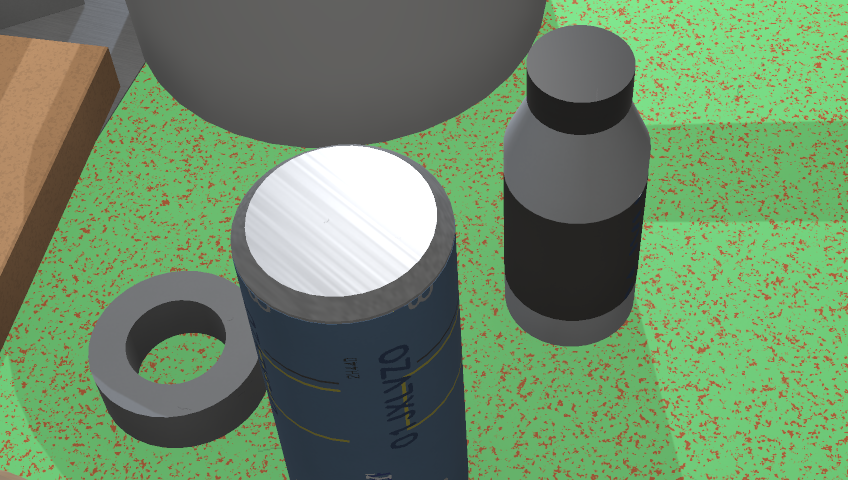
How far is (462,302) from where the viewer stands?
48.3 cm

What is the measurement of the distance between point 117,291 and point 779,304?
0.22 m

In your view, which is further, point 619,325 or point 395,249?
point 619,325

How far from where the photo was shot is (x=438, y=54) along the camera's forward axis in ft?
1.65

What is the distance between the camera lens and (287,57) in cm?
48.9

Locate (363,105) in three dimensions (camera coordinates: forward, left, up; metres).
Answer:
(0.510, 0.021, 0.048)

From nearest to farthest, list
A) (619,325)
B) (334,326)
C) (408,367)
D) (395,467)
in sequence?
(334,326)
(408,367)
(395,467)
(619,325)

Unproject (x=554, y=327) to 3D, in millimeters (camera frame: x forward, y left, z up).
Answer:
(462, -42, -28)

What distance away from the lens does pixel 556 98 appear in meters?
0.39

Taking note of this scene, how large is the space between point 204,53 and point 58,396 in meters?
0.13

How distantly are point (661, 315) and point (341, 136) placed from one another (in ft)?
0.44

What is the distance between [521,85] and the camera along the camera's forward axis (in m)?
0.54

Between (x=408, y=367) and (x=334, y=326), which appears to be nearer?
(x=334, y=326)

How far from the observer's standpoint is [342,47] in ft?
1.59

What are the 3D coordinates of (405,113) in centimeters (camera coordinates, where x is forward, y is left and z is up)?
(51.9, 0.7, 4.6)

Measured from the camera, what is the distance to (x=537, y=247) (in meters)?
0.43

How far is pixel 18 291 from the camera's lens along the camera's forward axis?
0.48 metres

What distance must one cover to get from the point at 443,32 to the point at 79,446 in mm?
184

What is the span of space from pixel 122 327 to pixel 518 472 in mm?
134

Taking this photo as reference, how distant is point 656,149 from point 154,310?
0.19 m

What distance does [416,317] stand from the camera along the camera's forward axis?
1.088ft

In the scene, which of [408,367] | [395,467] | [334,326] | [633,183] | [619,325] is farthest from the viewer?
[619,325]
